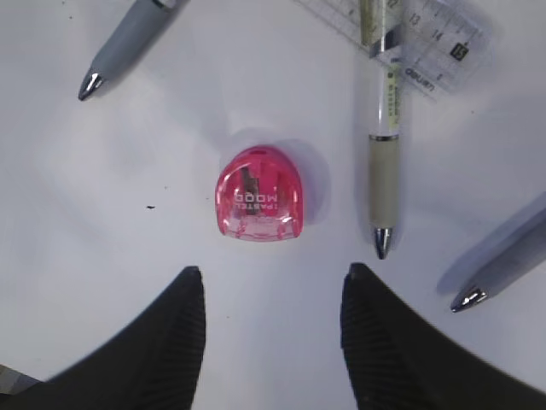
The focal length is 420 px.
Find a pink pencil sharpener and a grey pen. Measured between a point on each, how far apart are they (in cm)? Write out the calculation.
Pink pencil sharpener: at (258, 188), depth: about 17.4 cm
Grey pen: at (147, 16), depth: about 16.6 cm
Gap across the image: about 8.1 cm
Depth gap = 17.4 - 16.6 = 0.8 cm
Straight-line distance = sqrt(gap across the image^2 + depth gap^2) = sqrt(8.1^2 + 0.8^2) = 8.1 cm
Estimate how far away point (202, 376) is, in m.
0.230
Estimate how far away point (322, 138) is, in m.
0.180
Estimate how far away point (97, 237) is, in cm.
21.2
